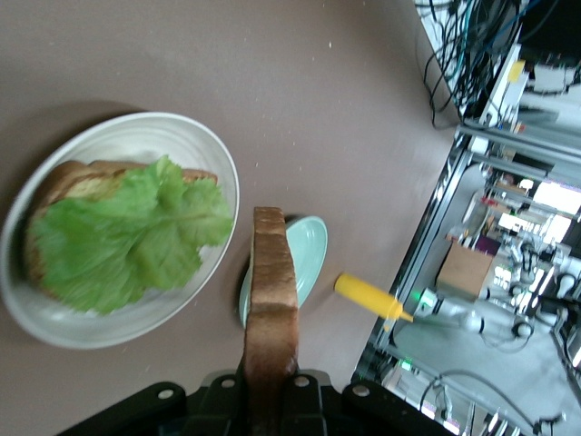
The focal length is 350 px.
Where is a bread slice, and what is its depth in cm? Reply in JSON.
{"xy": [270, 338], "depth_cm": 11.8}
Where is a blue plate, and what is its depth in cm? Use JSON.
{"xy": [305, 232], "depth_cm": 56.5}
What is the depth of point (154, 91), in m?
0.271
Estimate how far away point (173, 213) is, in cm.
27.6
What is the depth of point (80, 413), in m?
0.337
